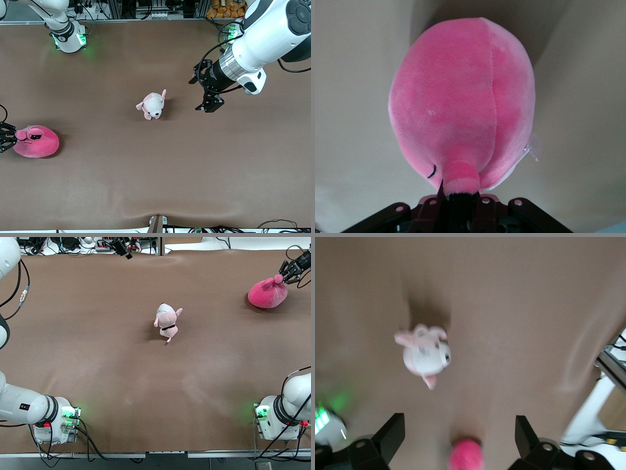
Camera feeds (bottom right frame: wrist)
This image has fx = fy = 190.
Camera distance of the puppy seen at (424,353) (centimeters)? 45.8 cm.
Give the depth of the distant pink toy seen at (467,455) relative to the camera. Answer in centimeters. 75.9 cm.
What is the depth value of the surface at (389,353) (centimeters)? 61.9 cm.
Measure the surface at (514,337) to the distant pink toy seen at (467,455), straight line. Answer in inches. 20.7 in.
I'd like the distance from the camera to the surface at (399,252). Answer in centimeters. 45.7 cm.
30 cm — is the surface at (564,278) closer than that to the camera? Nope.
